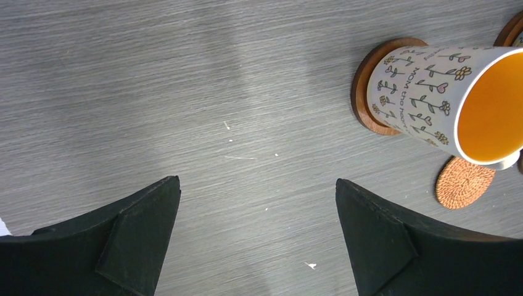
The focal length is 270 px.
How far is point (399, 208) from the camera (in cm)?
9.8
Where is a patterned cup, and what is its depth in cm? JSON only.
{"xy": [445, 94], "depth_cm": 19.4}
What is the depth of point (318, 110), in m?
0.301
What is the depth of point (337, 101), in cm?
30.2
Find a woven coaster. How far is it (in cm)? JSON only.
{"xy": [465, 178], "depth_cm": 38.1}
